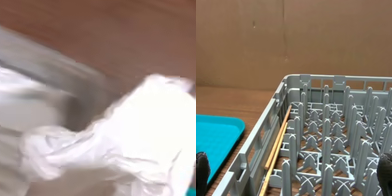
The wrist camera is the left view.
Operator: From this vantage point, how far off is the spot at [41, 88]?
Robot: 34.0cm.
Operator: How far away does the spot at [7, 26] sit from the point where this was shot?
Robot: 35.8cm.
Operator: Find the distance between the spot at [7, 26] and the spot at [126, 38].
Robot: 13.8cm.
